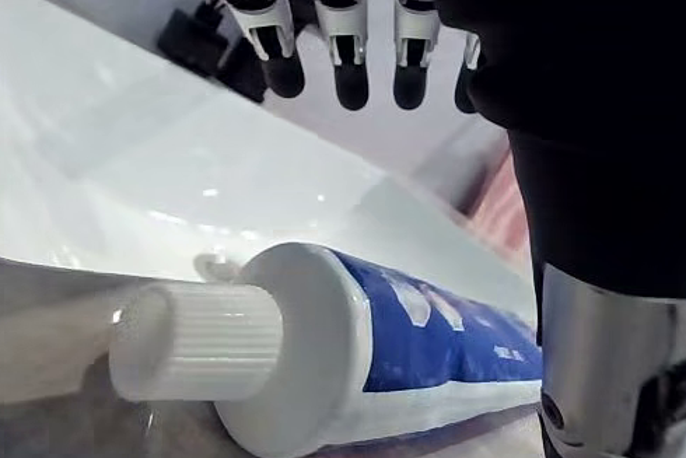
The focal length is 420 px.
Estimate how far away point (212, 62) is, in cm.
40.5
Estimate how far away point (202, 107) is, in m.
0.365
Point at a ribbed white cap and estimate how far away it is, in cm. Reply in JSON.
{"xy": [189, 341], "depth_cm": 6.0}
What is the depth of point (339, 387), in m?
0.066
